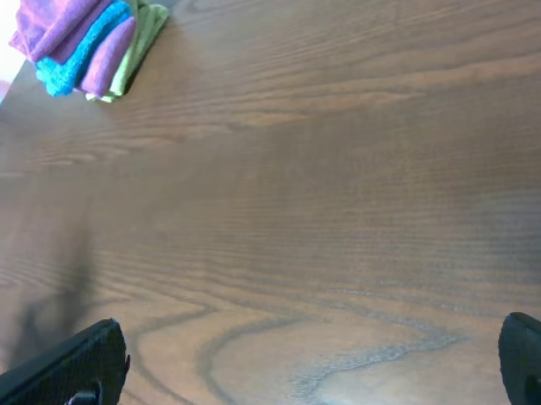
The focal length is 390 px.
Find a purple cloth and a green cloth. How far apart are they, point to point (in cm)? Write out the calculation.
Purple cloth: at (112, 48), depth ≈ 53.6 cm
Green cloth: at (149, 14), depth ≈ 58.2 cm
Difference in the image plane ≈ 7.7 cm
Depth difference = 58.2 − 53.6 = 4.6 cm
Total distance = √(difference in the image plane² + depth difference²) = √(7.7² + 4.6²) = 9.0 cm
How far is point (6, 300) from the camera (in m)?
0.509
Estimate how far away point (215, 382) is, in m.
0.296
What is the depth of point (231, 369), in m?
0.293
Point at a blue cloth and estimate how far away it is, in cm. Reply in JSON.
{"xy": [62, 76], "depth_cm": 53.4}
